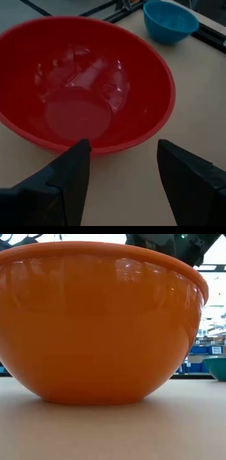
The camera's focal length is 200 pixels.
What forward distance along the tool axis separates the fingertips from the red bowl at column 76, row 88 (cm)? Digits only.
26.3
Is my end effector aligned on the red bowl at column 76, row 88 inside 4 cm? Reply YES or NO.
NO
